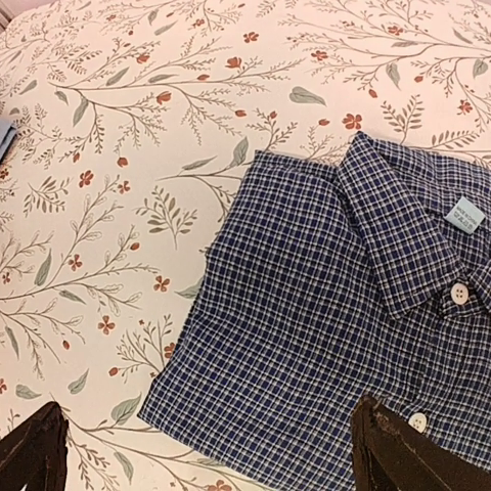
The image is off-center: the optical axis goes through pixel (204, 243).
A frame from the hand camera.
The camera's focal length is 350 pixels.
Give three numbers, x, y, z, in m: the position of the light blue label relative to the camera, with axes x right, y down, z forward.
(0.155, -0.017, 0.168)

